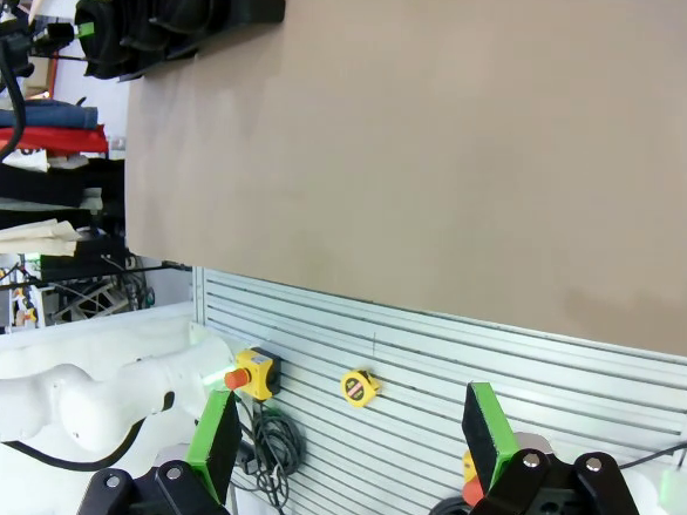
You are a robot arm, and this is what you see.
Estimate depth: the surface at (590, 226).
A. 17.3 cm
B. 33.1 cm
B. 33.1 cm
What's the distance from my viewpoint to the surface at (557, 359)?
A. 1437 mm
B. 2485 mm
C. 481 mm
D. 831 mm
C. 481 mm
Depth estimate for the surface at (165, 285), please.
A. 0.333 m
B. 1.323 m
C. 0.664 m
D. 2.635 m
D. 2.635 m
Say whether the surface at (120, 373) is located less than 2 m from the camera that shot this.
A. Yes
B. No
A. Yes
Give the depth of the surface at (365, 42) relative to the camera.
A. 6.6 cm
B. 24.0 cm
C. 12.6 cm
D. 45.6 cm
D. 45.6 cm
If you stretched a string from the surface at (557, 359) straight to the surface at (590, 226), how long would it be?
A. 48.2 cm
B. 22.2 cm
B. 22.2 cm
